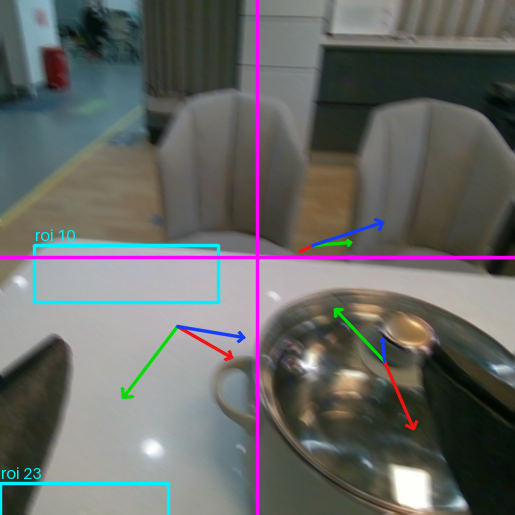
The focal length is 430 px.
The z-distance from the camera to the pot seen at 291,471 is 32 cm.
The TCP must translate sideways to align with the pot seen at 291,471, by 6 cm right.
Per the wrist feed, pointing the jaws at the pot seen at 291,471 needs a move down.
